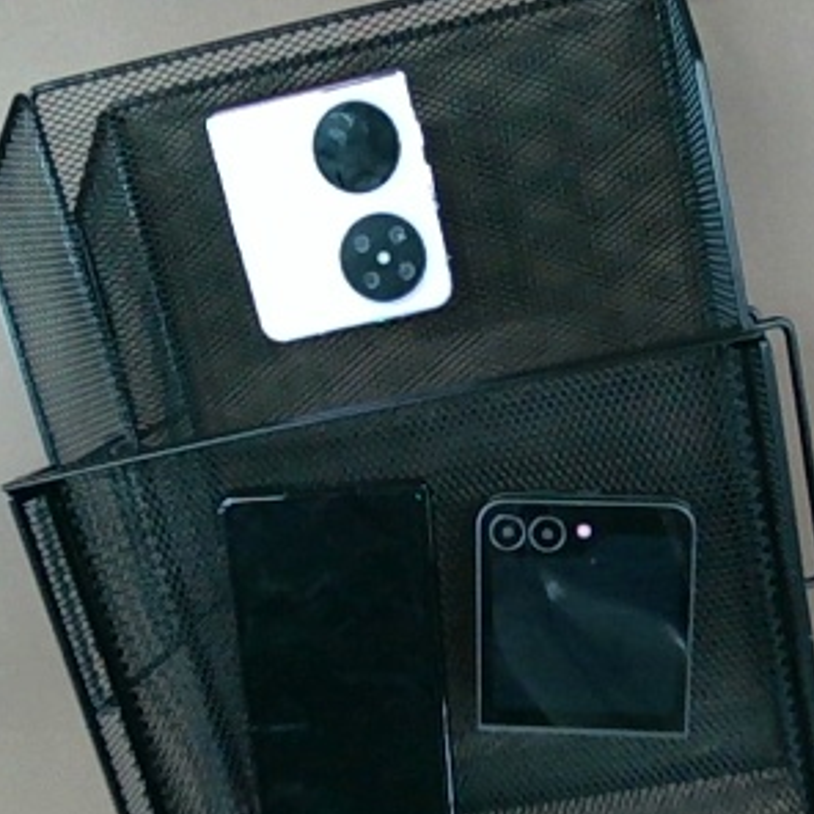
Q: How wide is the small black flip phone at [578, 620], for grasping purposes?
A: 70 millimetres.
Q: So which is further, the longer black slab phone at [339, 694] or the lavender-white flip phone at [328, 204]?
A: The lavender-white flip phone.
